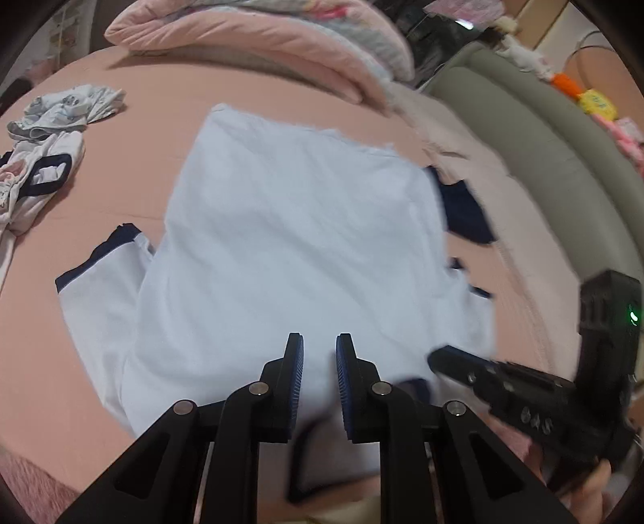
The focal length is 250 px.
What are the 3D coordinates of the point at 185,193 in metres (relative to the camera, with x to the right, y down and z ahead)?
(-0.107, -0.055, 0.171)

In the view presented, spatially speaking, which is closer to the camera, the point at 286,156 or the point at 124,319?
the point at 124,319

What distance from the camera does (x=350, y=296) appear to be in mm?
181

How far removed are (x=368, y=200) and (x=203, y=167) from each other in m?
0.17

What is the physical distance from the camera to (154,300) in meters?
0.12

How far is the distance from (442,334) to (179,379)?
0.689 ft

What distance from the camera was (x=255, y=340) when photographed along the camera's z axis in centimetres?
14.0

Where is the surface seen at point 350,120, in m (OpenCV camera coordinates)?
(0.051, -0.252, 0.392)

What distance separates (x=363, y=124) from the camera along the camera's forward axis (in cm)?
40.1

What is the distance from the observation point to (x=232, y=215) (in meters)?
0.18

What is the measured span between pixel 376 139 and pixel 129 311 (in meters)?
0.41

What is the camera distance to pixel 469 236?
328 mm

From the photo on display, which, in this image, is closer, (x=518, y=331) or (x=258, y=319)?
(x=258, y=319)

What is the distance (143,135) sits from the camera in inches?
8.27

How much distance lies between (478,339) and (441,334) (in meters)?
0.07

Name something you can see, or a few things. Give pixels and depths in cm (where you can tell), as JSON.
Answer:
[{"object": "pink bed", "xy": [132, 101]}, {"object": "pale blue T-shirt", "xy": [302, 242], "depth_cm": 18.9}, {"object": "navy garment", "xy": [463, 214], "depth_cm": 33.6}, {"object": "folded pink quilt", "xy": [261, 48]}]

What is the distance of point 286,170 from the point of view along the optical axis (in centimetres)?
22.8
